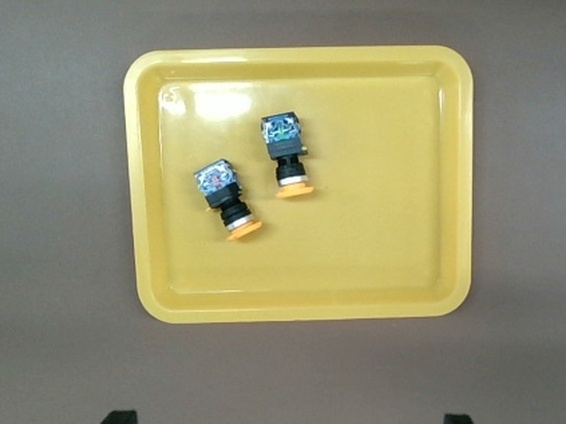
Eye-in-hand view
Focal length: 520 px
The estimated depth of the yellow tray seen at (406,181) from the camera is 525 mm.
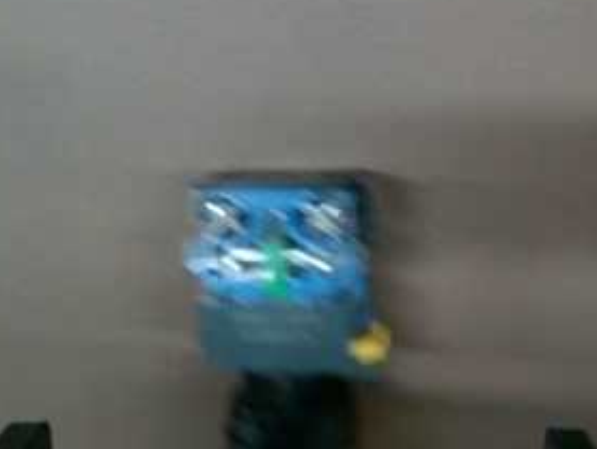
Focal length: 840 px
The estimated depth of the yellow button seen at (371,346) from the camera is 176 mm.
